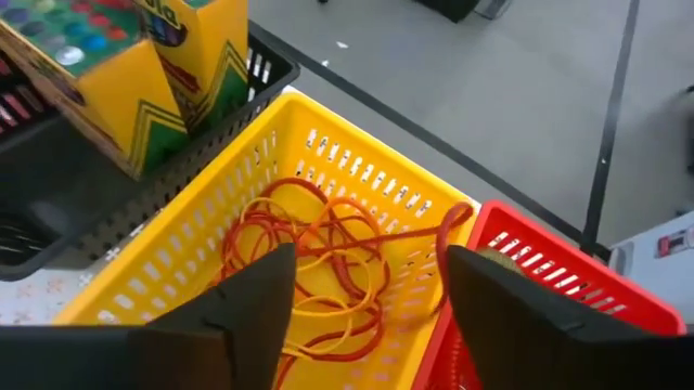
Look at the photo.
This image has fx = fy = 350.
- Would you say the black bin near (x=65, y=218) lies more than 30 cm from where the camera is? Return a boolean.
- false
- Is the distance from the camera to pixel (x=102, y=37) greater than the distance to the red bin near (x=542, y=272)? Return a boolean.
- false
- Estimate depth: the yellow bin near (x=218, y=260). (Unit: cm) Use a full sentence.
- From where the picture was taken, the yellow bin near (x=218, y=260) is about 17.7 cm away.
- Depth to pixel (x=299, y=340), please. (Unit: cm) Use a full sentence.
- From the lens, pixel (x=299, y=340) is about 17.0 cm away.
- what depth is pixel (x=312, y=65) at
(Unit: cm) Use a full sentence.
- Looking through the camera, pixel (x=312, y=65) is about 161.2 cm away.
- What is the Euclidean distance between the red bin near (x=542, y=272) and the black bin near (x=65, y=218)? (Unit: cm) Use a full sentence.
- The segment joining the red bin near (x=542, y=272) and the black bin near (x=65, y=218) has a length of 24.9 cm.
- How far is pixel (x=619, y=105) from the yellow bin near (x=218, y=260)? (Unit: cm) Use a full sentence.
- The straight-line distance between pixel (x=619, y=105) and the yellow bin near (x=218, y=260) is 265.0 cm.
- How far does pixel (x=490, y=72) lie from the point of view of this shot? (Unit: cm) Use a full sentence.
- The distance between the camera and pixel (x=490, y=72) comes out to 193.7 cm.
